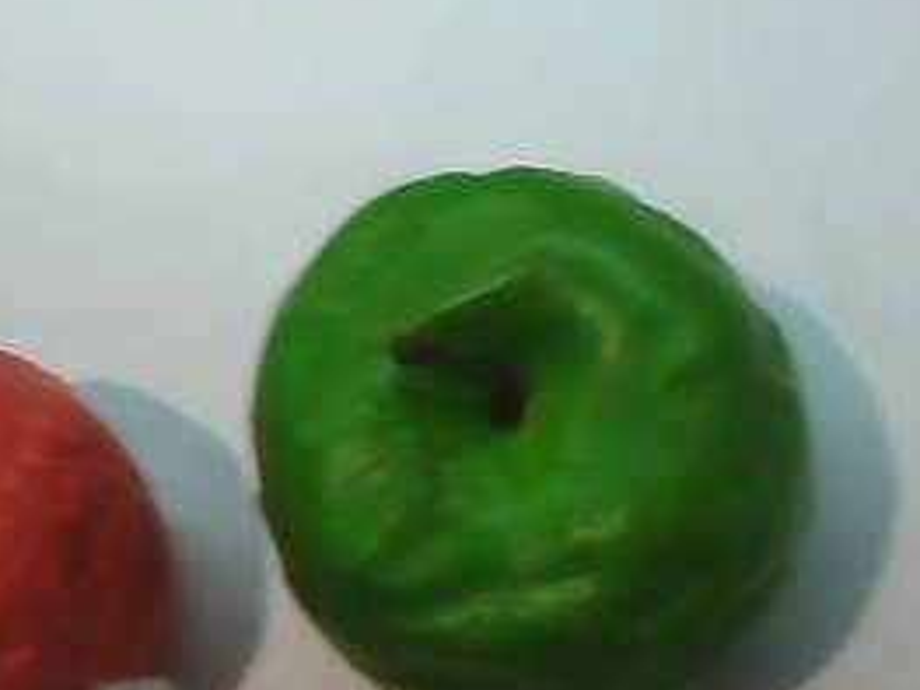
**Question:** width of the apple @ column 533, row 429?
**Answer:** 7.4 cm

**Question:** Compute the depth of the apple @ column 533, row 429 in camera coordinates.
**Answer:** 21.1 cm

